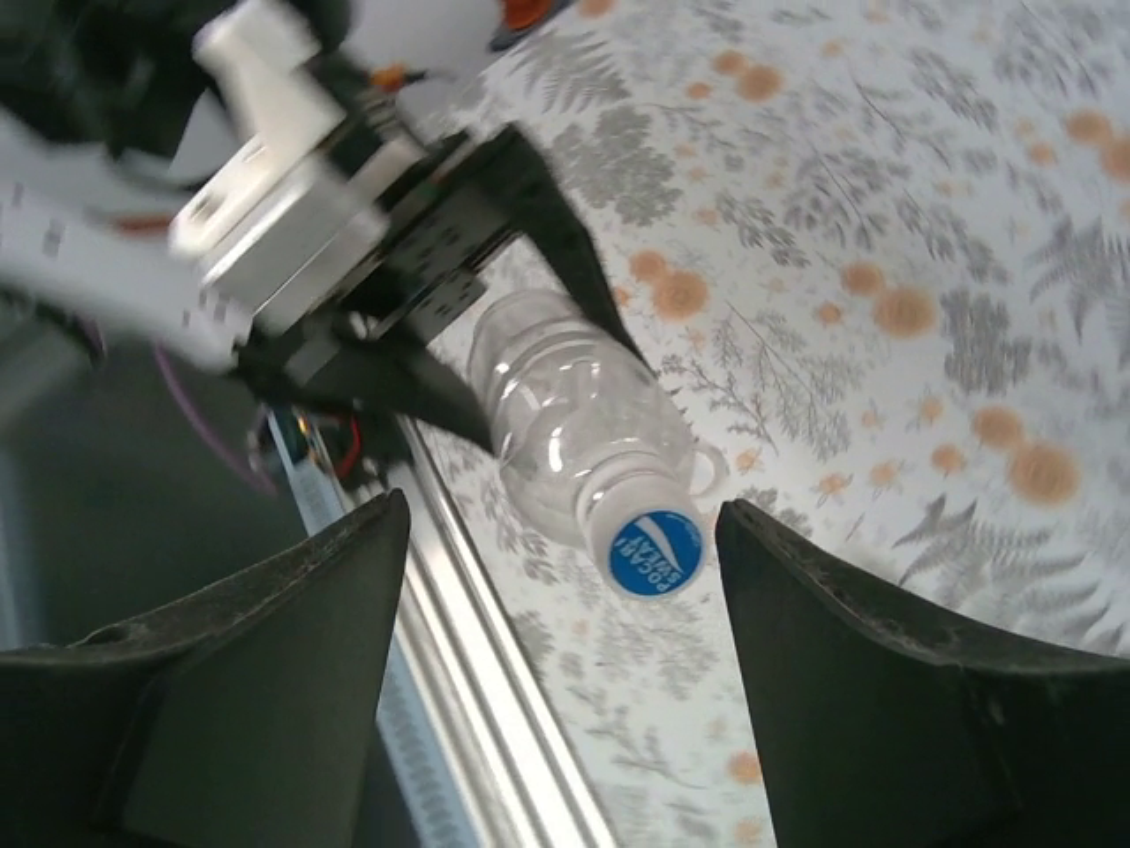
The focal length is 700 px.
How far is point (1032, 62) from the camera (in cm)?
55.3
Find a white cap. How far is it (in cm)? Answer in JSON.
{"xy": [645, 537], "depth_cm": 17.1}
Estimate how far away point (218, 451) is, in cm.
67.6
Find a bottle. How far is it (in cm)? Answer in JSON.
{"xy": [597, 451], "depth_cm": 19.8}
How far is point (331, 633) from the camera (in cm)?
10.1
